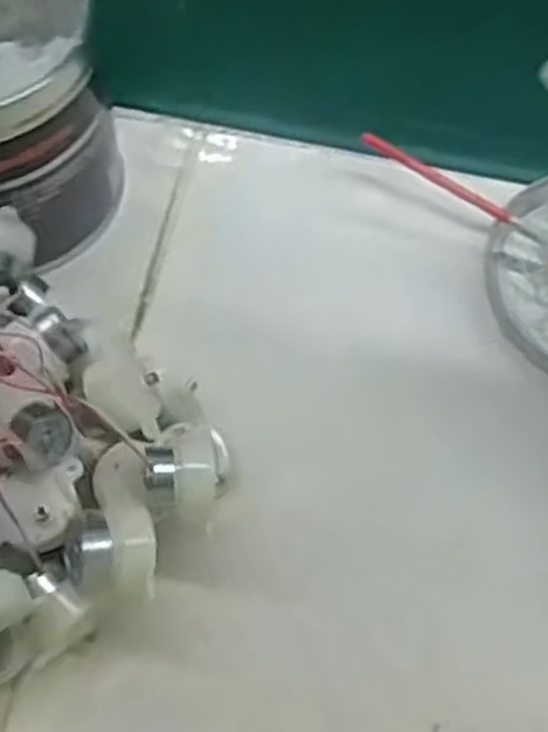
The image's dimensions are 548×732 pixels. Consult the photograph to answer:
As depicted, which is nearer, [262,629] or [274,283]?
[262,629]

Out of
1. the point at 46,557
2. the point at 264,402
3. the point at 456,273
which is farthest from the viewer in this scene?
the point at 456,273

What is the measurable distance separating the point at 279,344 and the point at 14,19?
210mm

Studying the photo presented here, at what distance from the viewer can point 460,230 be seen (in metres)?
0.449

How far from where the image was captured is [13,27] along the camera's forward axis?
0.455m

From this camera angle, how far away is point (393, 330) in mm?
430

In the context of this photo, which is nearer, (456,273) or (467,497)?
(467,497)

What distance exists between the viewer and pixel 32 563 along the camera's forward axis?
31.7 cm

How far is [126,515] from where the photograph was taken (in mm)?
308

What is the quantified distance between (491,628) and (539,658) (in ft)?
0.072

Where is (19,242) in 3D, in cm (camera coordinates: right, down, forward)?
(-11.1, -5.3, 38.9)

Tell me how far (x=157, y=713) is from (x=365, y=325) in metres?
0.206

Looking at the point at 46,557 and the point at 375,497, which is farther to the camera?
the point at 375,497

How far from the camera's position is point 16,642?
0.318m

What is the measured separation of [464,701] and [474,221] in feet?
0.770

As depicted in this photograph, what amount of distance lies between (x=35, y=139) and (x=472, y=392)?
0.224 m

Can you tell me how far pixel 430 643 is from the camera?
1.138ft

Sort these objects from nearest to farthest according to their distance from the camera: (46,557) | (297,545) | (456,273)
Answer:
(46,557), (297,545), (456,273)

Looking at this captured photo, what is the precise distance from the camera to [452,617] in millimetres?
353

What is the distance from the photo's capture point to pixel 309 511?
37.4cm

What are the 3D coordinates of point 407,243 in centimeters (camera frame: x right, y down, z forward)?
(6.7, -6.1, 44.9)

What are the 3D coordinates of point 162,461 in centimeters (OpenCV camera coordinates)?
(-4.1, 3.5, 31.8)

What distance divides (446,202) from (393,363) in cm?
9.2
